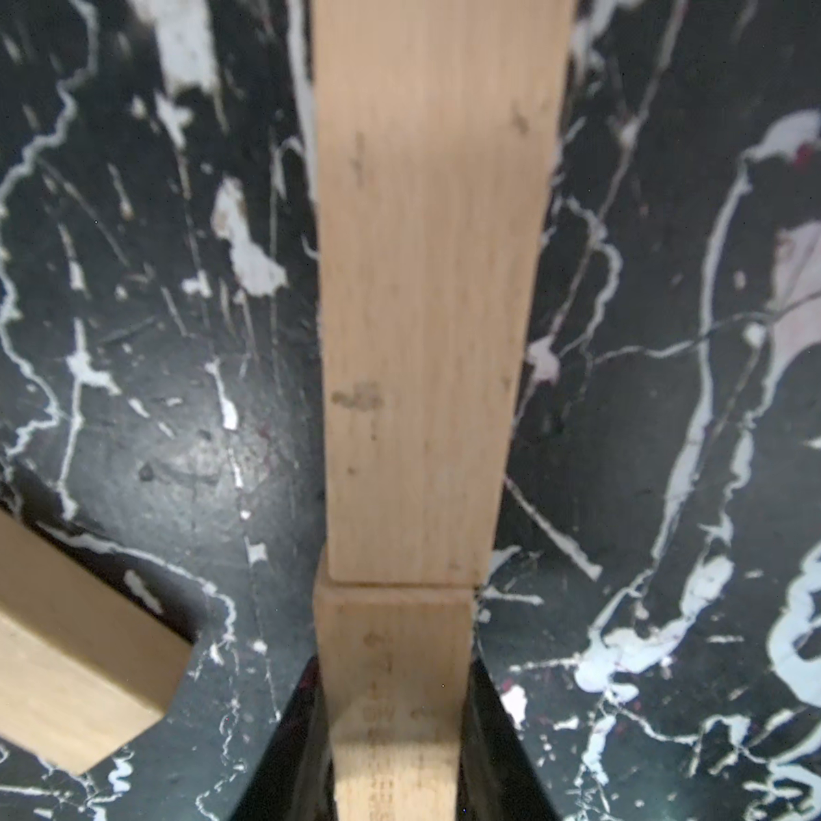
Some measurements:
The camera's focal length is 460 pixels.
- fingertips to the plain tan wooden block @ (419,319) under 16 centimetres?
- yes
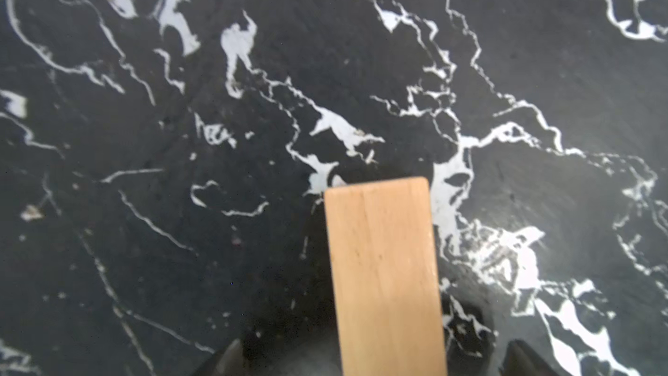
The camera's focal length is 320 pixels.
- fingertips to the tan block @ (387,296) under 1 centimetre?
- no
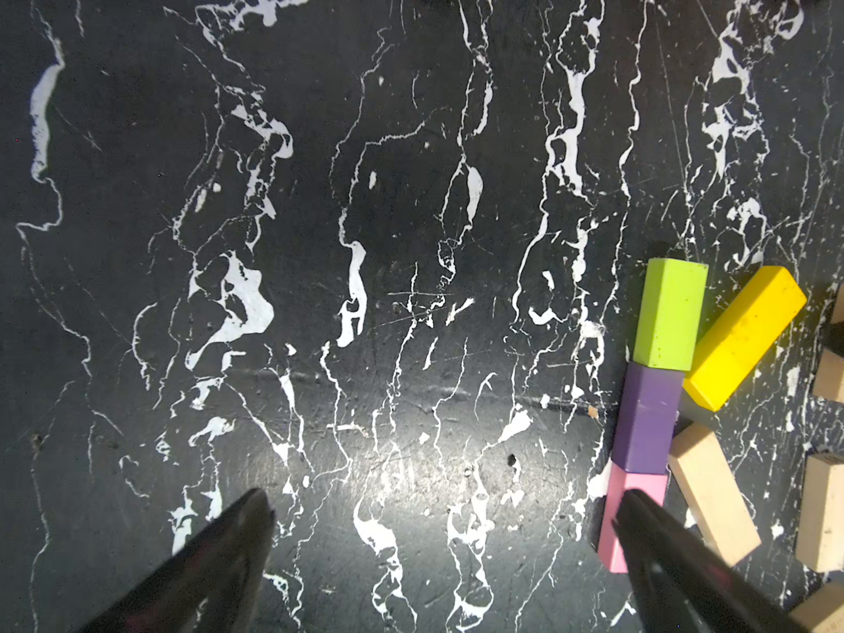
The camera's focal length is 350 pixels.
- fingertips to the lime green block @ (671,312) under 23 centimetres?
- yes
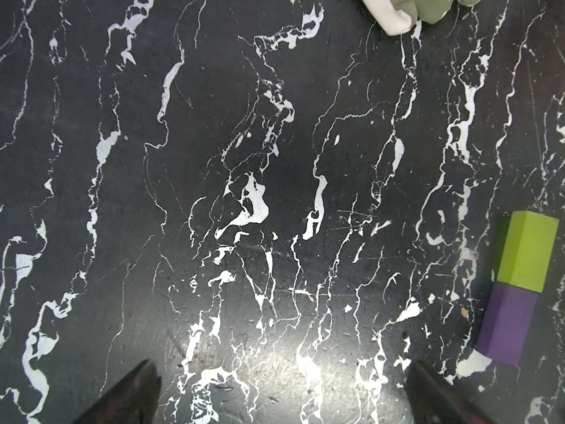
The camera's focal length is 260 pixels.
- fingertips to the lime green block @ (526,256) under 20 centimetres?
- no
